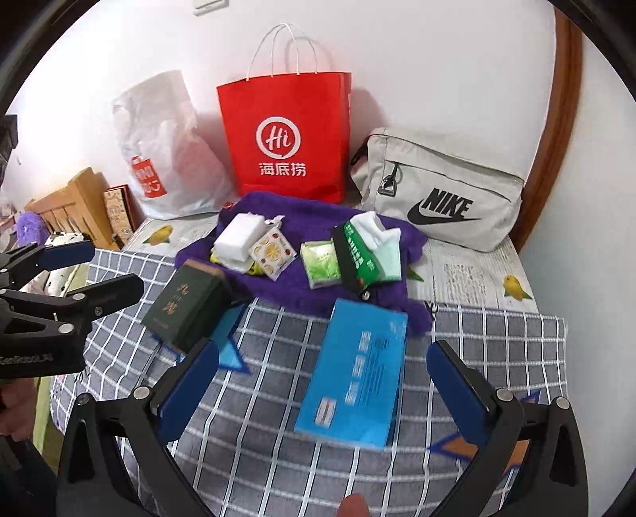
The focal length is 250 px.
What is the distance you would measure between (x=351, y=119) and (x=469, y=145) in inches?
11.00

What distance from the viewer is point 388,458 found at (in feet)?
0.665

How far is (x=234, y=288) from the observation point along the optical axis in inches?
13.49

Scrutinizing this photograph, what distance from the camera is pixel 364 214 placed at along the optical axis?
0.374 meters

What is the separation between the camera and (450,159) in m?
0.363

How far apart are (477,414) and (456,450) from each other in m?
0.236

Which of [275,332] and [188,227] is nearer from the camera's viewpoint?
[275,332]

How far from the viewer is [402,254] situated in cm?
36.2

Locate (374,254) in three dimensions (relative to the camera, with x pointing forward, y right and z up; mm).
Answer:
(361, 77, 24)

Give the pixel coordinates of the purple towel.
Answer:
(294, 286)

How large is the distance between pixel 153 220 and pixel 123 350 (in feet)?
1.172

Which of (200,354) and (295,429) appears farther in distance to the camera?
(295,429)

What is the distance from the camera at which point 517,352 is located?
26.9cm

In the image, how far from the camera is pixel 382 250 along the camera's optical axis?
348mm

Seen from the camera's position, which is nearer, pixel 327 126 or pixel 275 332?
pixel 275 332

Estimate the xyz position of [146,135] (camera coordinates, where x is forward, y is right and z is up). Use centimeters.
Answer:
(31.5, -32.8, 25.3)

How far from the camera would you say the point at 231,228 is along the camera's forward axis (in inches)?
14.13

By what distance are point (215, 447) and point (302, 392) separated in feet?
0.430
